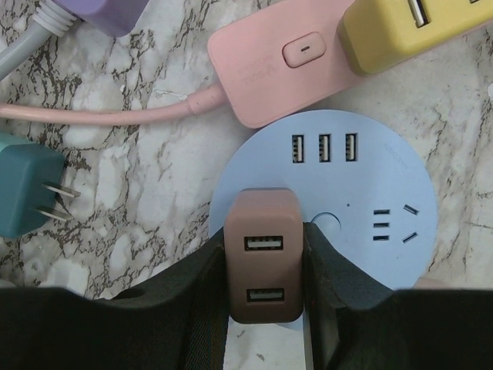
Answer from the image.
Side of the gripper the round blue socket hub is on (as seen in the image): right
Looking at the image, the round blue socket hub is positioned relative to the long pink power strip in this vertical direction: down.
